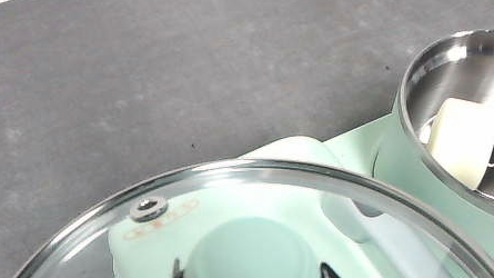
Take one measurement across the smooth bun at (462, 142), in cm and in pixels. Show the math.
Actual size ≈ 3.9 cm
Opposite edges: (430, 134), (491, 150)
Size in pixels = √((491 - 430)² + (150 - 134)²) = 63 px
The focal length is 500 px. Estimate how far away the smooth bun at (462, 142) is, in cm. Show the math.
Distance from the camera = focal length × actual size / size in pixels = 500 × 3.9 / 63 = 31.0 cm
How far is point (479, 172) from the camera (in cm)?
32.1
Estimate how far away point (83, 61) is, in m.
0.519
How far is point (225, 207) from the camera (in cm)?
18.2
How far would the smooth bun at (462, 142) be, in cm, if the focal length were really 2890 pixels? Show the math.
Distance from the camera = focal length × actual size / size in pixels = 2890 × 3.9 / 63 = 178.9 cm
